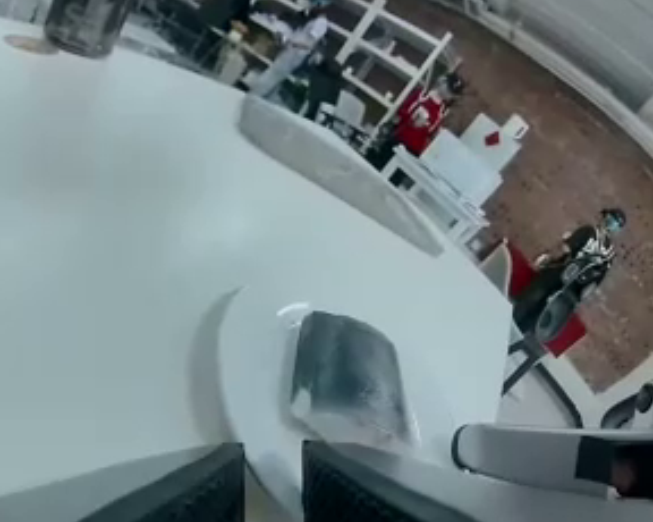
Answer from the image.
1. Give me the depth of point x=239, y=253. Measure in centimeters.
Estimated at 20.5cm.
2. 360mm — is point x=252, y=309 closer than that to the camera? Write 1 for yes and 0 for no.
1
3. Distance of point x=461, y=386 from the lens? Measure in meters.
Around 0.271m.
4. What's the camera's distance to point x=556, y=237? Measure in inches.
Roughly 139.6in from the viewpoint.
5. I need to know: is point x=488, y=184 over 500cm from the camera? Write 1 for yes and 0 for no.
0
